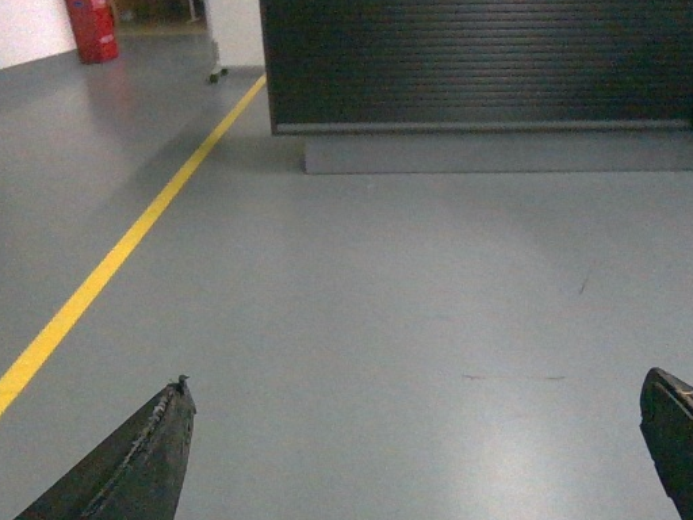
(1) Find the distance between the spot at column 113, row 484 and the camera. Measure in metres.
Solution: roughly 0.074 meters
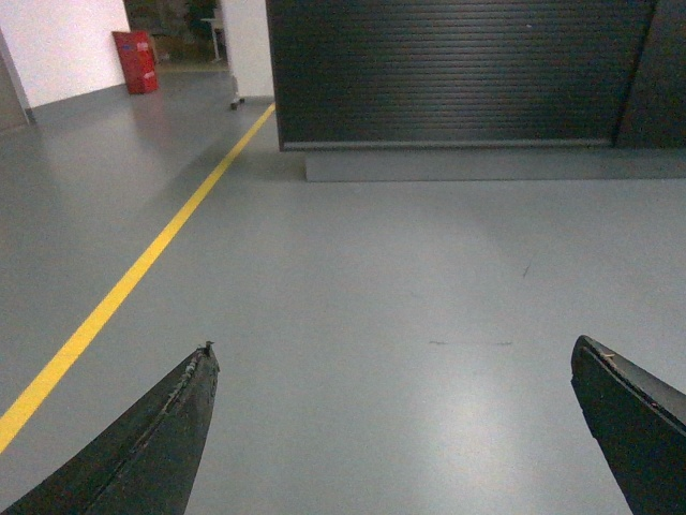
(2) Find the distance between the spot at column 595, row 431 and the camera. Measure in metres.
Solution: roughly 0.091 meters
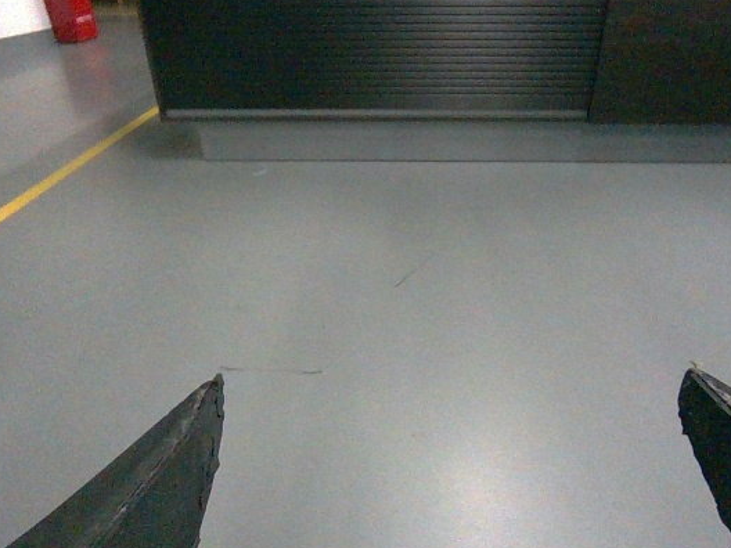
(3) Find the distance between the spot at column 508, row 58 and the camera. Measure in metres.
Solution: roughly 1.665 meters
